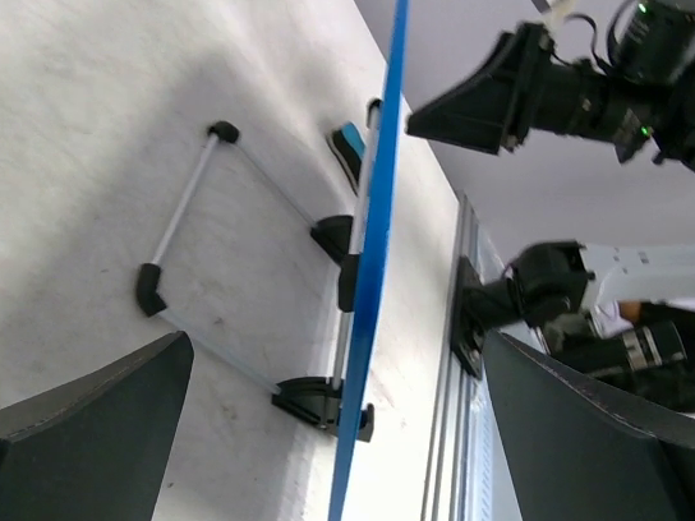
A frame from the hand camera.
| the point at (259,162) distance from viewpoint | 35.7 cm |
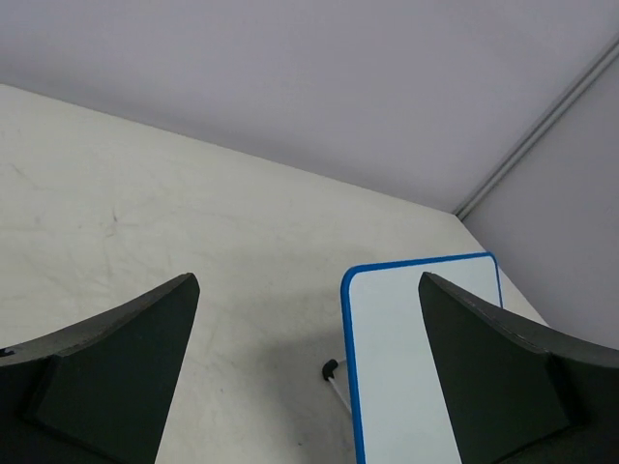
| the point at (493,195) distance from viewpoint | 100.7 cm |
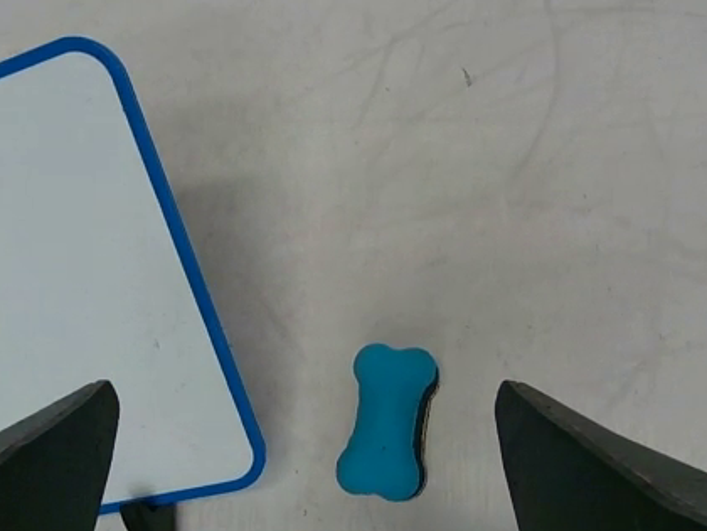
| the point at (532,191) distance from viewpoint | 34.7 cm |
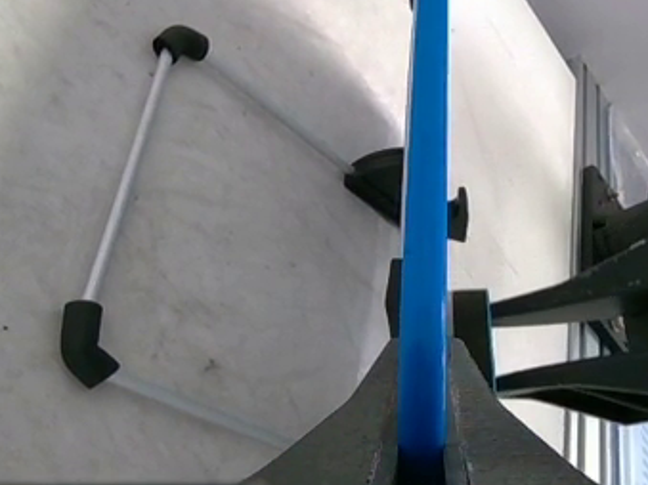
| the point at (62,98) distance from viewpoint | 26.2 cm |
